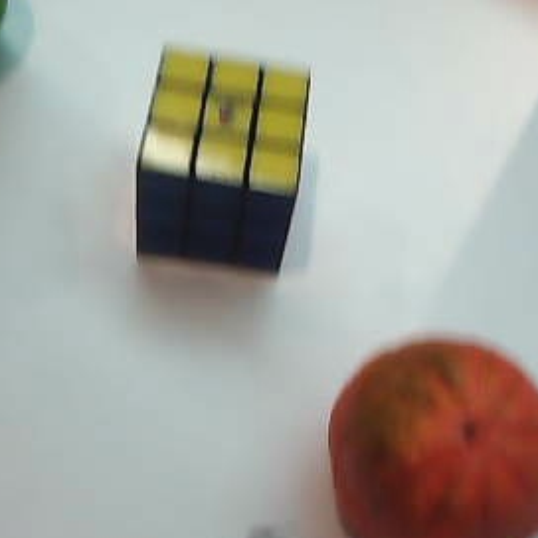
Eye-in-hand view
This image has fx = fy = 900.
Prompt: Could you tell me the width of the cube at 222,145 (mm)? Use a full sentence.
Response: A grasp on the cube at 222,145 requires a jaw opening of about 56 mm.

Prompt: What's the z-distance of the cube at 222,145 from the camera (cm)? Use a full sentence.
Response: The camera is separated from the cube at 222,145 by 31.9 cm.

